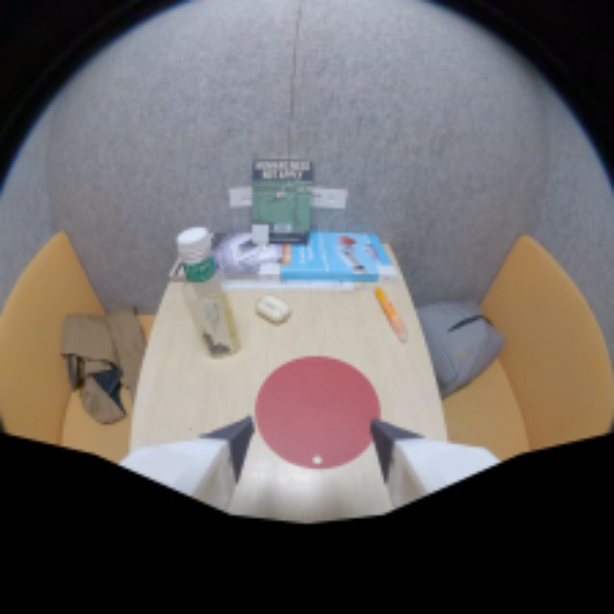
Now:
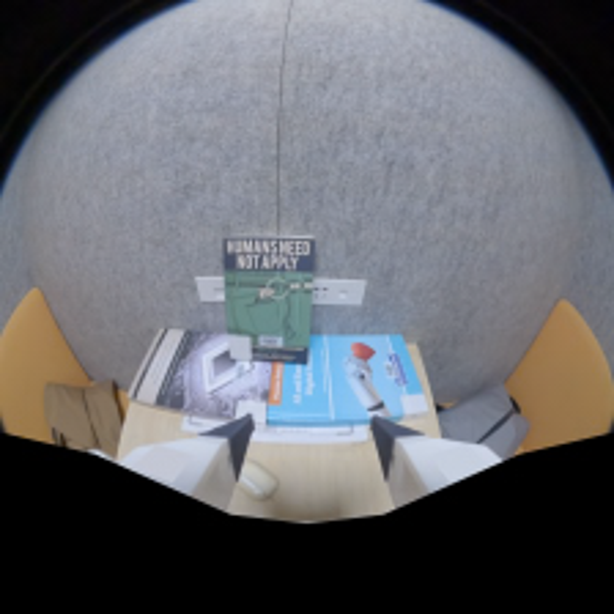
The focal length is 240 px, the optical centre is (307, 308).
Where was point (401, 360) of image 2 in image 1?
[376, 247]
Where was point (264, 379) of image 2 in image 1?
[278, 253]
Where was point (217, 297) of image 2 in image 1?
[244, 203]
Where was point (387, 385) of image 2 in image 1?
[365, 258]
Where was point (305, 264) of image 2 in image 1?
[307, 175]
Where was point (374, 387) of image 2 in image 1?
[356, 258]
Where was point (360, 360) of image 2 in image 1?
[345, 244]
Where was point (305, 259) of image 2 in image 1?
[307, 172]
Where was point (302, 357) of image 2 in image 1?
[305, 240]
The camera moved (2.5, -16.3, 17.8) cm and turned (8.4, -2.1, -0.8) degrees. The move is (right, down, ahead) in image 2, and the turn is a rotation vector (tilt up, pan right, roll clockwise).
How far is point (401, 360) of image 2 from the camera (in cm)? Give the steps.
In image 1: (376, 247)
Lens distortion: too large to triangulate
Depth ≈ 41.2 cm
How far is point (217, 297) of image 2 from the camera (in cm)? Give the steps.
In image 1: (244, 203)
Lens distortion: too large to triangulate
Depth ≈ 40.7 cm
